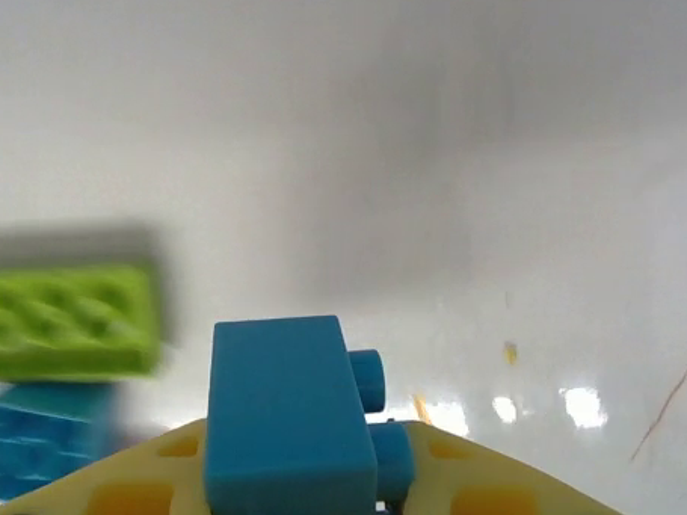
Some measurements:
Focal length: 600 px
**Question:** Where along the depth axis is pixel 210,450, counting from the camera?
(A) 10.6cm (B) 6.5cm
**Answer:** (B) 6.5cm

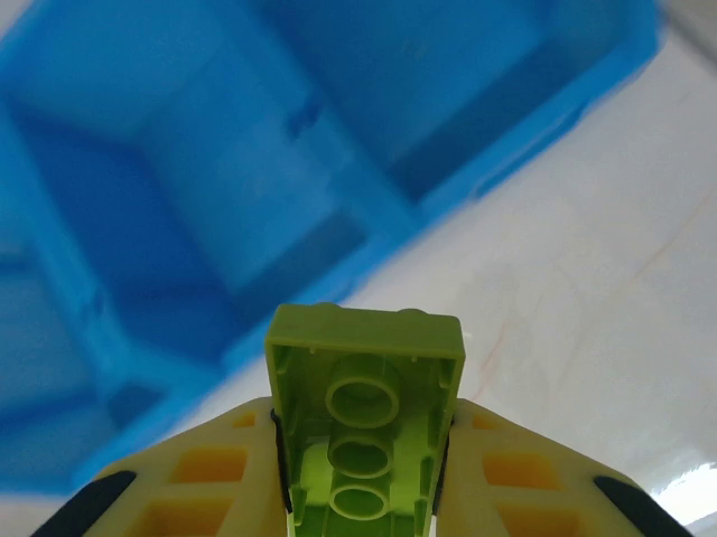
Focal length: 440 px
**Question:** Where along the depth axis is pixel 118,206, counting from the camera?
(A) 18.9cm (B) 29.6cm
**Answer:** (B) 29.6cm

